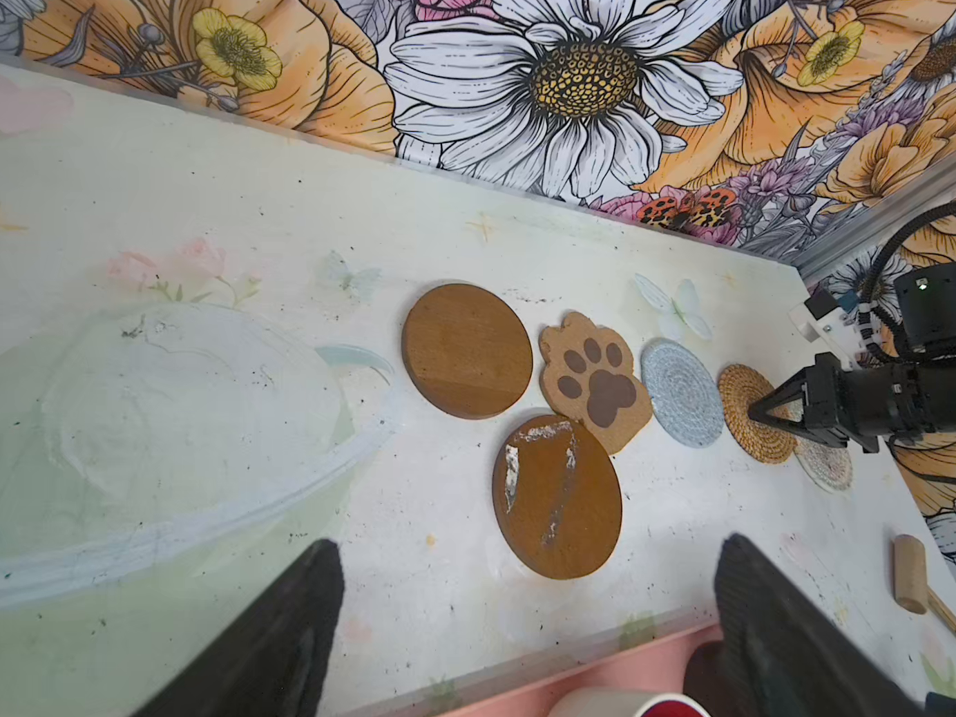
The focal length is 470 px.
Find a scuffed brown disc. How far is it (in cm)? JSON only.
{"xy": [556, 482], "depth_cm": 35.3}
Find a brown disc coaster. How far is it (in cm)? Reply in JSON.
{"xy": [744, 387], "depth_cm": 53.9}
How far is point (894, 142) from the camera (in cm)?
60.1
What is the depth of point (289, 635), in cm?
7.6
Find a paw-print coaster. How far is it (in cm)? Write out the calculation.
Position in the image: (593, 390)
Edges: (543, 329), (642, 428)
Span in the image = √((642 − 543)² + (428 − 329)²) = 140 px
True span ≈ 12.5 cm
Depth = focal length × true span / span in the image = 470 × 12.5 / 140 = 42.0 cm
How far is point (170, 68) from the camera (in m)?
0.37
